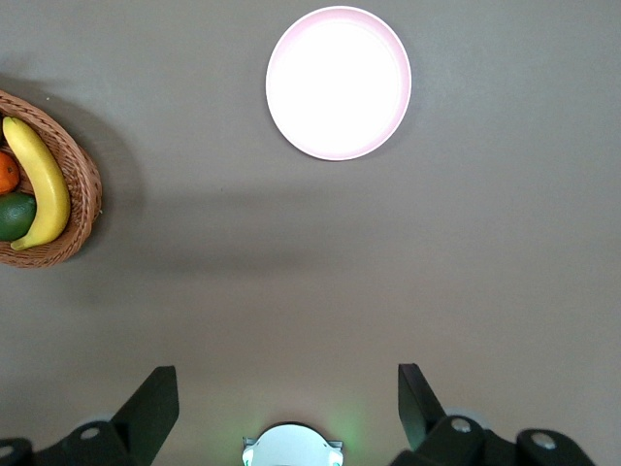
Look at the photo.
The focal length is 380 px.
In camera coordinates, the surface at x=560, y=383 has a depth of 0.632 metres.
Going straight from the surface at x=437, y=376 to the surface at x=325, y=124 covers 0.457 metres.
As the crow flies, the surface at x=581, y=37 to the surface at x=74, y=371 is 0.963 metres.
